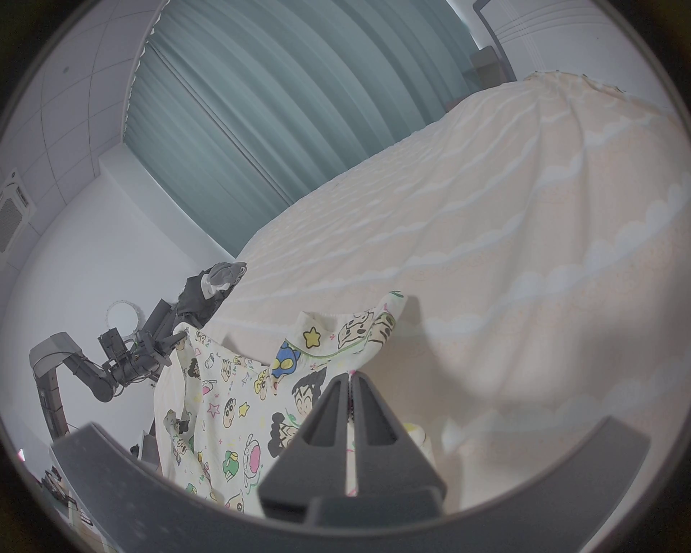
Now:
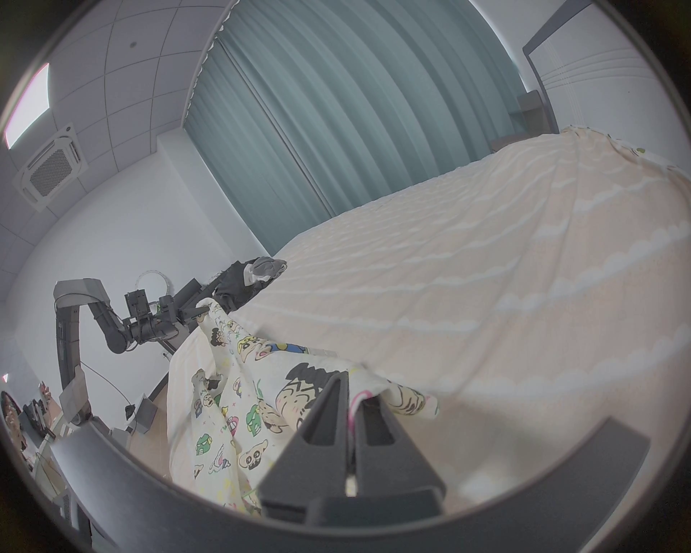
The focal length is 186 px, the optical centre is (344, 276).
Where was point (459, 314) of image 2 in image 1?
[451, 306]
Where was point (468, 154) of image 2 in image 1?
[423, 118]
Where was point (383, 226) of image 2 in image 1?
[341, 205]
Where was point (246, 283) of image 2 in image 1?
[206, 296]
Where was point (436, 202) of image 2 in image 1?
[396, 169]
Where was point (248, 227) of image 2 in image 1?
[207, 234]
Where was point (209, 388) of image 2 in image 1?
[181, 431]
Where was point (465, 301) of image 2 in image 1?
[457, 285]
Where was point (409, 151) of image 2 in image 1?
[361, 124]
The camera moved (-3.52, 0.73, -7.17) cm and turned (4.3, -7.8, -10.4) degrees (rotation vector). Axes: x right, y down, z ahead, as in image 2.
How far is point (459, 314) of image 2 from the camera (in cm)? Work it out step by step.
Same point in image 1: (451, 306)
Lens distortion: too large to triangulate
Estimated depth ≈ 19.7 cm
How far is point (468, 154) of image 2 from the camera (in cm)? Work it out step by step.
Same point in image 1: (423, 118)
Lens distortion: too large to triangulate
Estimated depth ≈ 92.9 cm
